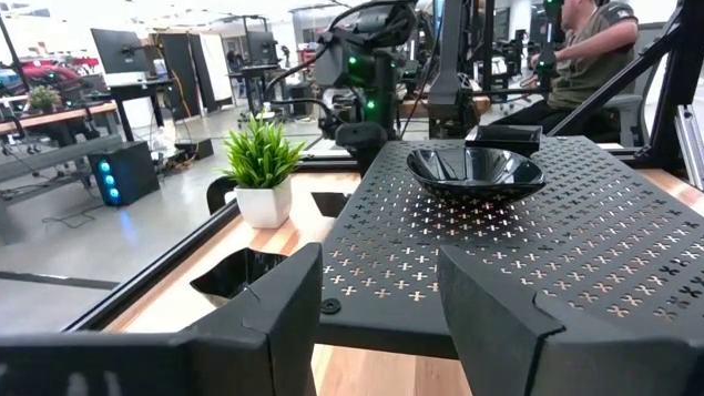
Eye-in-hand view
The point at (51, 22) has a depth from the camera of 343 cm.
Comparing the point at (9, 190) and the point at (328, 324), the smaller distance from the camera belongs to the point at (328, 324).
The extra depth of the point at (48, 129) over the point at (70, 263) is 75 cm.
